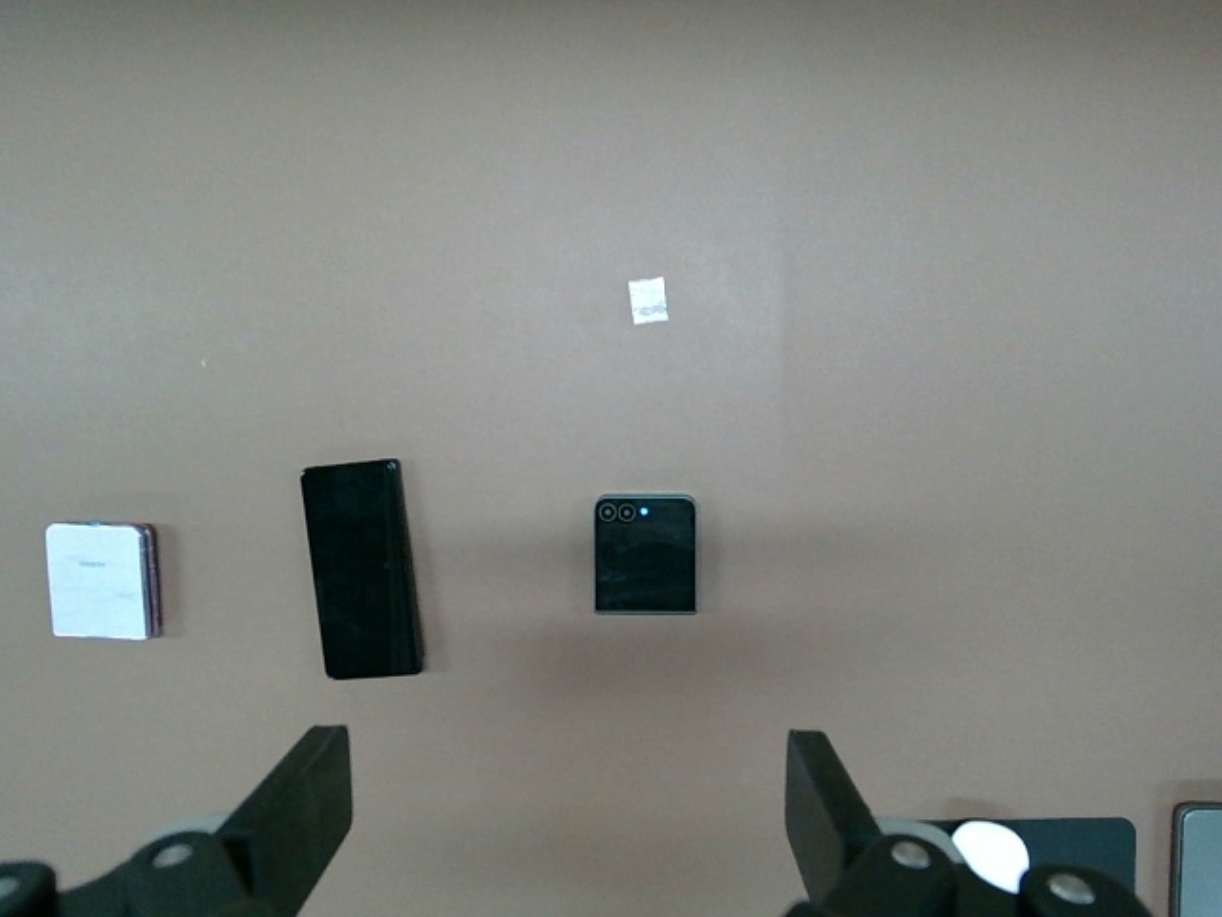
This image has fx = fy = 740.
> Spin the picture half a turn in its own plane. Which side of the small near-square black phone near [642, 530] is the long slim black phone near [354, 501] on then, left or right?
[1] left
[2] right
[2]
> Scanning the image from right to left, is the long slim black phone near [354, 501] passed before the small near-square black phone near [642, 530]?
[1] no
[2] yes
[1]
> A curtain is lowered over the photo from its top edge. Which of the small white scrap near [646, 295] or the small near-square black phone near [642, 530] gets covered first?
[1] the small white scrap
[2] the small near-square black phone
[1]
